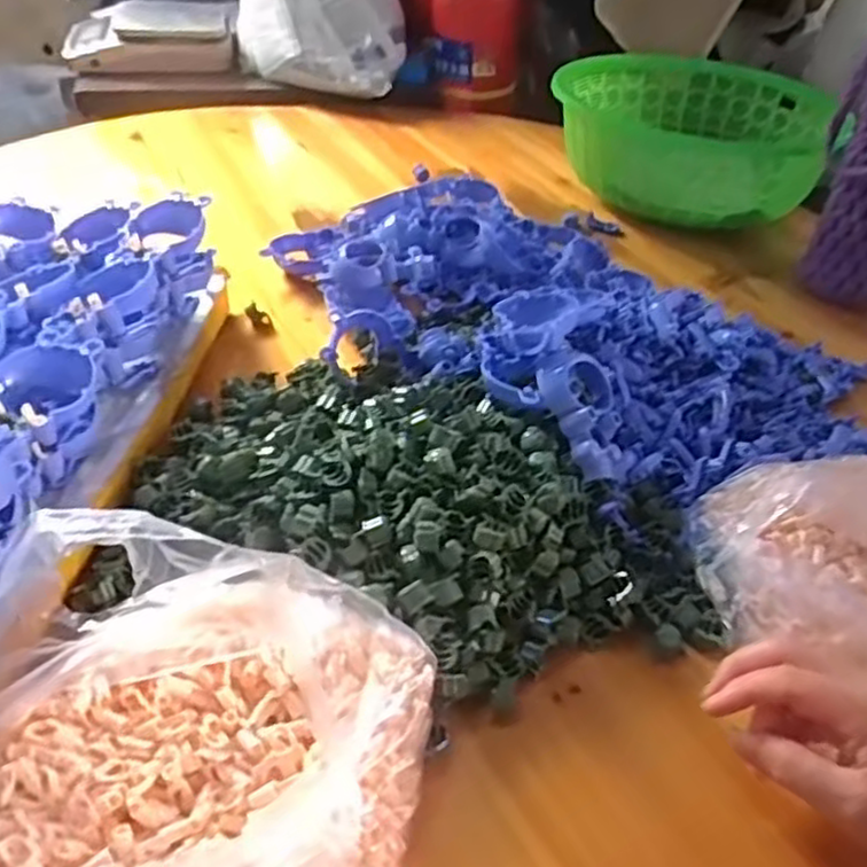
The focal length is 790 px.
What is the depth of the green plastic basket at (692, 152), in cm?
97.8
